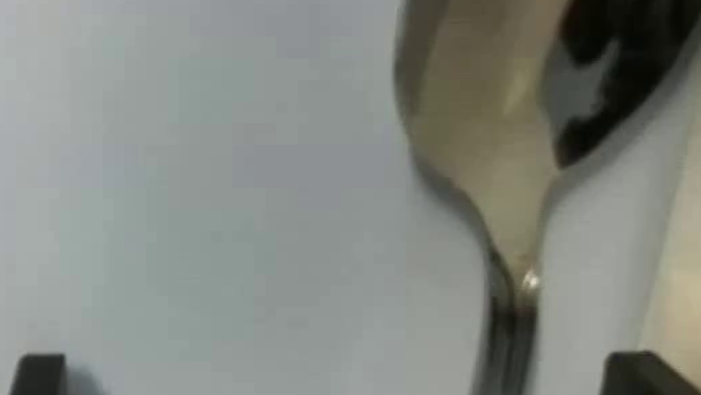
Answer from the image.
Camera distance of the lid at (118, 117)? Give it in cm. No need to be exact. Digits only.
14
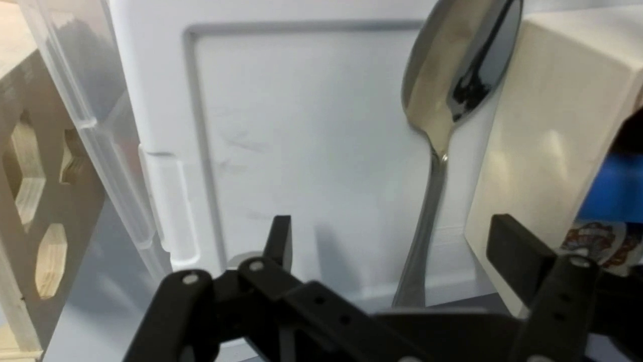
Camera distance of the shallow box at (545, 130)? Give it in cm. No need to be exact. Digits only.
15
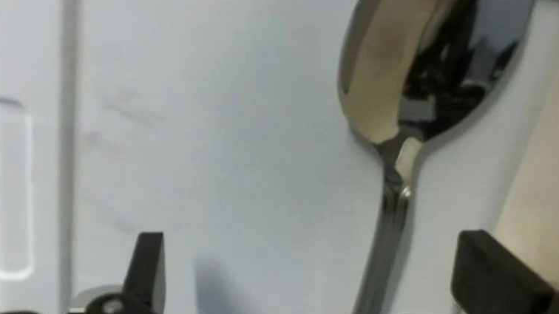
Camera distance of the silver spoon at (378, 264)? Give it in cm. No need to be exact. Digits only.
19
